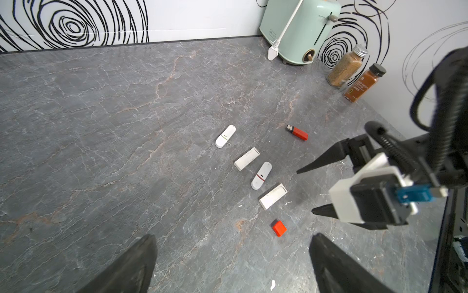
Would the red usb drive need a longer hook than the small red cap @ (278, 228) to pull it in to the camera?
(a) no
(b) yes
(b) yes
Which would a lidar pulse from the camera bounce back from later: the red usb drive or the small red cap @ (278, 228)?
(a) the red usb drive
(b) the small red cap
(a) the red usb drive
